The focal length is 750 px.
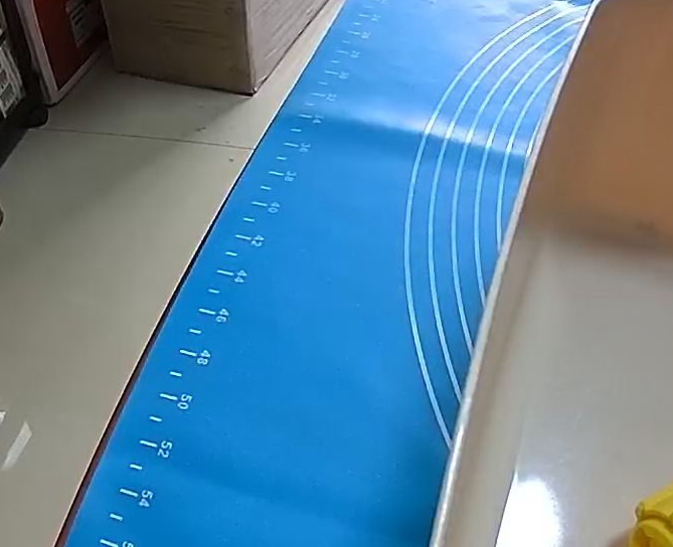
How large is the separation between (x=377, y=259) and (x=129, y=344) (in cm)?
57.1

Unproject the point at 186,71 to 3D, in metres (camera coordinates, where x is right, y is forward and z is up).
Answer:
(-0.225, 1.082, 0.305)

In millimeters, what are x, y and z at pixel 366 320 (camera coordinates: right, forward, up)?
(12, 293, -18)

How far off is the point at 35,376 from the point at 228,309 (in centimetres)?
58.7

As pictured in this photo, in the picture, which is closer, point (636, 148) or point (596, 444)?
point (596, 444)

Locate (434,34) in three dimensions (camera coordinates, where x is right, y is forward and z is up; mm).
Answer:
(52, 413, 138)

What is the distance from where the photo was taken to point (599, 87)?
0.266 metres

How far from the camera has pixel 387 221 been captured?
1.067 ft

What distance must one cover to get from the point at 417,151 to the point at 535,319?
0.354 ft

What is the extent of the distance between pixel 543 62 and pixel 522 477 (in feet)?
0.817

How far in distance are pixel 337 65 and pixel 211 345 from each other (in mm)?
182

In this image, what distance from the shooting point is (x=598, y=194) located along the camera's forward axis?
0.306 meters

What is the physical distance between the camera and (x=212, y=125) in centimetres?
103.9

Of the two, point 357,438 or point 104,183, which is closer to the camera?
point 357,438

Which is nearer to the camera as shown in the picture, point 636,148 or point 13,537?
point 636,148

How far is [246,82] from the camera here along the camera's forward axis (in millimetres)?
1061

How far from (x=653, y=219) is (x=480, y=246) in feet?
0.256

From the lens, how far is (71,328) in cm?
83.3

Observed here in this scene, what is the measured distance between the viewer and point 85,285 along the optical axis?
2.858 ft

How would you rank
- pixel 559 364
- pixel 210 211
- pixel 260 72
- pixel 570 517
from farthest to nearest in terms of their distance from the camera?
pixel 260 72, pixel 210 211, pixel 559 364, pixel 570 517

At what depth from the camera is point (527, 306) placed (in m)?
0.288

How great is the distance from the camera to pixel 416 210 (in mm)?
329

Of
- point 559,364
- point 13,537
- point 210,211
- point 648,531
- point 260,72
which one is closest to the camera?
point 648,531
